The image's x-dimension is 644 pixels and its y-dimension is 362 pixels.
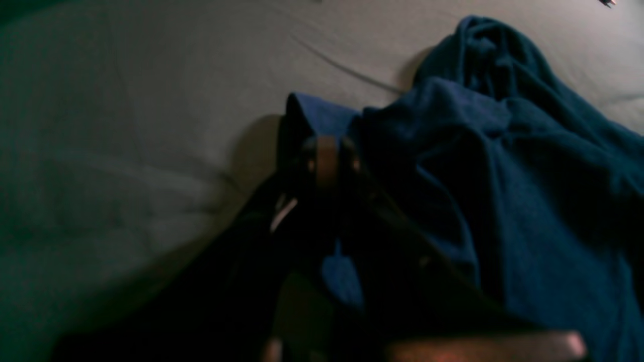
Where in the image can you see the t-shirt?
(528, 176)

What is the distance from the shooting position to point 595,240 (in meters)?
0.174

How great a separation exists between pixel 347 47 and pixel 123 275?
0.203 m

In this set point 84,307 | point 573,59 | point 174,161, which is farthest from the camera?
point 573,59

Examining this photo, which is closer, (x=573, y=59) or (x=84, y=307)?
(x=84, y=307)

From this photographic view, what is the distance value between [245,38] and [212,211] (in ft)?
0.404

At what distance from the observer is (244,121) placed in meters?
0.165

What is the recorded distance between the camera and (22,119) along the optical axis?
13.4cm

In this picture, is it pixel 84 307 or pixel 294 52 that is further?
pixel 294 52

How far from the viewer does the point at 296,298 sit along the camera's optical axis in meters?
0.128

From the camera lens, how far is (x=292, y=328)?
0.405ft

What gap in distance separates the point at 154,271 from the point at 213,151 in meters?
0.067

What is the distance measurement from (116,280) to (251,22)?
179mm

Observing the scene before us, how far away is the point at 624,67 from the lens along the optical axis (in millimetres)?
333

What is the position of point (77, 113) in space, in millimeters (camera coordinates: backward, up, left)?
(-142, 37, 132)

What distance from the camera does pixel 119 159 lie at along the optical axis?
5.50 inches

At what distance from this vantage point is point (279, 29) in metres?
0.198

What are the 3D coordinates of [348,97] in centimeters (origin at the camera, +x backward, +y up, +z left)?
(-19.4, 6.1, -1.5)

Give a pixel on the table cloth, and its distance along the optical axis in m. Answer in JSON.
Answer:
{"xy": [125, 125], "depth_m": 0.146}
